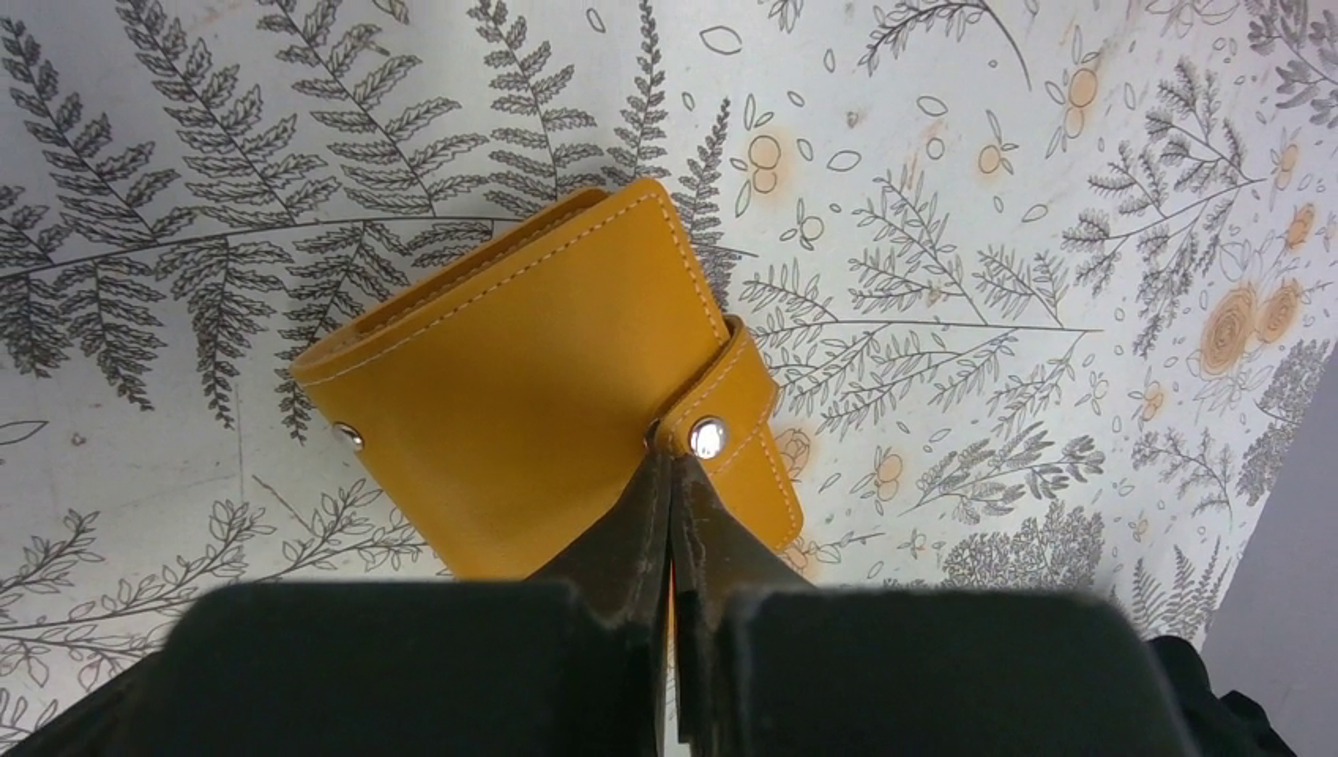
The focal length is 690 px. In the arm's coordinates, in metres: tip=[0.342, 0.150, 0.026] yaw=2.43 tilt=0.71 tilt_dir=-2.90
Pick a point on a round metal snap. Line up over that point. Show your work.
Round metal snap: pixel (709, 437)
Where the gripper would land: (629, 433)
Offset right in the picture ≈ 0.010 m
Offset up in the picture ≈ 0.006 m
Picture right, in the arm's axes = (cos(yaw), sin(yaw)) = (cos(2.43), sin(2.43)) = (-0.757, 0.653)
Picture up, in the arm's axes = (-sin(yaw), cos(yaw)) = (-0.653, -0.757)
Move = offset right × picture right + offset up × picture up = 0.010 × (-0.757, 0.653) + 0.006 × (-0.653, -0.757) = (-0.011, 0.002) m
Goal = tip + move = (0.342, 0.150) + (-0.011, 0.002) = (0.331, 0.152) m
Distance to move = √((-0.011)² + 0.002²) = 0.011 m
Already lined up (within 0.02 m)? 0.011 < 0.02, so yes
